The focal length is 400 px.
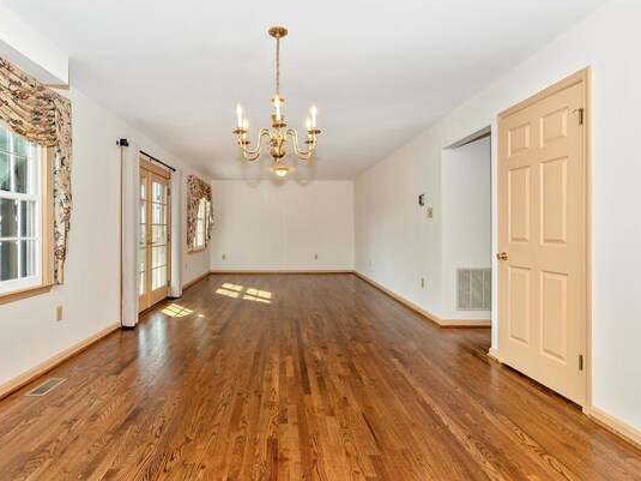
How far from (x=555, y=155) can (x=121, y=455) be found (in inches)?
127

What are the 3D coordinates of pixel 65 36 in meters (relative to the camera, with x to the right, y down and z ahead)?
(-1.70, -1.36, 2.57)

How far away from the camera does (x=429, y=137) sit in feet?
16.8

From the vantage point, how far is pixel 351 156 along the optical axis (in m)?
7.04

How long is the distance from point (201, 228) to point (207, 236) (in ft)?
1.27

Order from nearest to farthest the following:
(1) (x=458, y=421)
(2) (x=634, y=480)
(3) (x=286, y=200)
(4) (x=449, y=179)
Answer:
(2) (x=634, y=480)
(1) (x=458, y=421)
(4) (x=449, y=179)
(3) (x=286, y=200)

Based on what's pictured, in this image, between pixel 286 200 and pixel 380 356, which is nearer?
pixel 380 356

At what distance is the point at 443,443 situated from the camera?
2137 mm

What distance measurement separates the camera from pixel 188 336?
13.6 feet

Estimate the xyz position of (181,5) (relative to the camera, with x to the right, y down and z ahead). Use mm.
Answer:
(-800, -1348, 2256)

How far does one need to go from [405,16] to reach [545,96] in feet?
4.06

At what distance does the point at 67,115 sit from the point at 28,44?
0.90m

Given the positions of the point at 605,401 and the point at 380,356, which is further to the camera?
the point at 380,356

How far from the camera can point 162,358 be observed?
135 inches

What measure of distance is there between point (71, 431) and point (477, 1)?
335 cm

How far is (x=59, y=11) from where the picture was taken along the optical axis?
2.28 m

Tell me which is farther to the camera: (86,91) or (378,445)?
(86,91)

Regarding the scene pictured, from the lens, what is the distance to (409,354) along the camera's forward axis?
3.66 metres

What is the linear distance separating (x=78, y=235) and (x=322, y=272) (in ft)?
23.0

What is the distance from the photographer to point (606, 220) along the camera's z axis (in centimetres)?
245

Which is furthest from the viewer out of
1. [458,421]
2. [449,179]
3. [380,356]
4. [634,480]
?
[449,179]

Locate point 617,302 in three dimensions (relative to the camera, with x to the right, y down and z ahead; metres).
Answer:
(1.69, 0.36, 2.37)

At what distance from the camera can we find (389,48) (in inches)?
113
